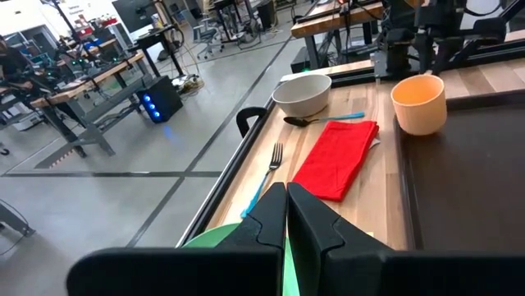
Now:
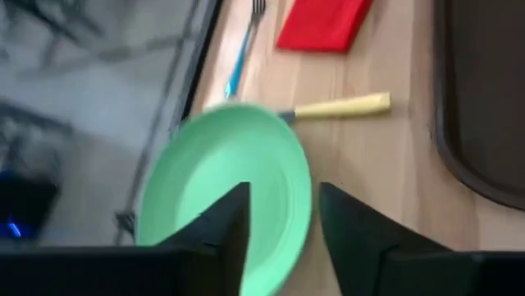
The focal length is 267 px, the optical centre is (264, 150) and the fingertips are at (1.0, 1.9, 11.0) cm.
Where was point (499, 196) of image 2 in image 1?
out of view
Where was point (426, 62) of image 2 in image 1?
[398, 217]
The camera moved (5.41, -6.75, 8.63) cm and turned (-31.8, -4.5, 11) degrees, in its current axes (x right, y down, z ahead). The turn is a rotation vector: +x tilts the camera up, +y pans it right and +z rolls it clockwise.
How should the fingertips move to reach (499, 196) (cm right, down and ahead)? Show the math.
In image 1: out of view, so can't triangulate
Estimated depth ≈ 21.0 cm
Right of the camera ≈ 18.7 cm
Down from the camera ≈ 3.6 cm
From the fingertips = (right, down, depth) - fingertips = (18.7, 3.6, 21.0) - (1.0, 1.9, 11.0) = (17.7, 1.7, 10.0) cm
Is that point where the fingertips would close? no
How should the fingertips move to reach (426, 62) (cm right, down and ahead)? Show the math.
In image 1: (398, 217)
Lens distortion: small
Corrected for the turn = (398, 217) rotated by (31.8, 4.5, -11) degrees = (429, 33)
Shift in y = 33 - 62 = -29 px
Pixels from centre = 33 - 150 = -117 px
Depth = (focal length × move down - pixels from centre × move ahead) / shift = (267 × (-6.75) - (-117) × 8.63) / (-29) = (-1802.25 - (-1009.71)) / (-29) = -792.54 / (-29) = 27.3 cm
Right of the camera ≈ 16.9 cm
Down from the camera ≈ -9.0 cm
From the fingertips = (right, down, depth) - fingertips = (16.9, -9.0, 27.3) - (1.0, 1.9, 11.0) = (15.9, -10.9, 16.3) cm
Is that point where the fingertips would close? no
